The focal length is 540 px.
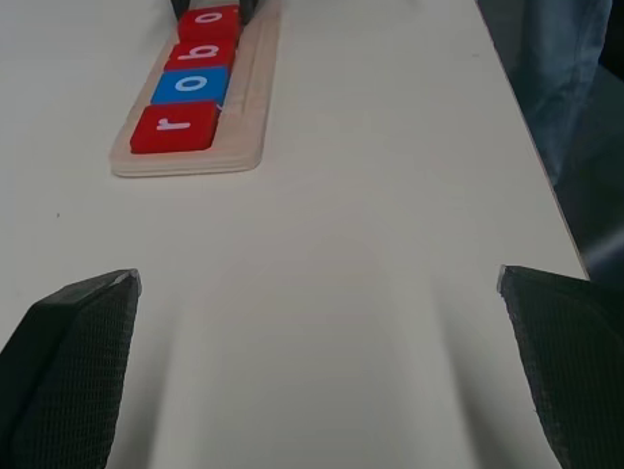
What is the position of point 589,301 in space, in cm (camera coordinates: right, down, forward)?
(4.0, 1.0, 8.0)

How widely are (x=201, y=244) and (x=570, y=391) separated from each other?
11.2 centimetres

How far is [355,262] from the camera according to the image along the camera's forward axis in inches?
6.02

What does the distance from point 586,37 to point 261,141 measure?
2.589ft

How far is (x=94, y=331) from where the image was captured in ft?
0.261

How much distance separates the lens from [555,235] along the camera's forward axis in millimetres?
157

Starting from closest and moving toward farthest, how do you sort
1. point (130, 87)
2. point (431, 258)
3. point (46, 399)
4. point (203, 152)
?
1. point (46, 399)
2. point (431, 258)
3. point (203, 152)
4. point (130, 87)

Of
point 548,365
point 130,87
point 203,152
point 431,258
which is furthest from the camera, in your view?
point 130,87

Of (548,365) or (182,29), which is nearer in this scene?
(548,365)

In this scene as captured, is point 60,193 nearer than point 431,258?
No

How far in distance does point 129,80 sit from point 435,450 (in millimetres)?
215

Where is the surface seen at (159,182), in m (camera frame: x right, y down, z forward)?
(-0.055, -0.019, 0.190)

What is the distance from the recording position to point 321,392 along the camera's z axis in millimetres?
125

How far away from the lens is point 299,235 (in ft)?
0.537

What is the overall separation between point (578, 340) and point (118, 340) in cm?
7.5

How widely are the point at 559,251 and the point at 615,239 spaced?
288 mm

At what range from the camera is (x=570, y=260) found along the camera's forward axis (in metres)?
0.148

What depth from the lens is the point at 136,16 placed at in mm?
305

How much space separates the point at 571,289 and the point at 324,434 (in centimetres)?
6.1

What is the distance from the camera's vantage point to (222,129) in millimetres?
199

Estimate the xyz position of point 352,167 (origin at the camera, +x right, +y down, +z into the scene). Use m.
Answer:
(0.014, -0.023, 0.187)

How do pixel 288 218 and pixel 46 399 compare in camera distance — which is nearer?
pixel 46 399

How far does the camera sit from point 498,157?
0.611 ft
